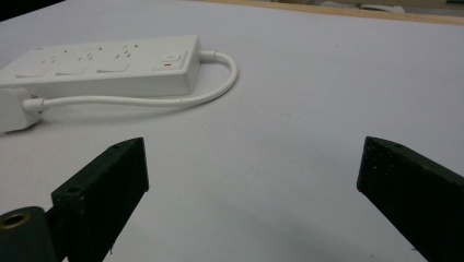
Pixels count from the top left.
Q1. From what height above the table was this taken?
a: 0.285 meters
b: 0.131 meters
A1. b

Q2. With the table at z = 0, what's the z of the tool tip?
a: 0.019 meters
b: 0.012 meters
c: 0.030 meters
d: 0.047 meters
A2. d

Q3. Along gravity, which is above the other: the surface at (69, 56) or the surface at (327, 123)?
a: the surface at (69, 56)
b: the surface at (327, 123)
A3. a

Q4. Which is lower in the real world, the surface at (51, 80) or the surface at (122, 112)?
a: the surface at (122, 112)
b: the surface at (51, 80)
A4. a

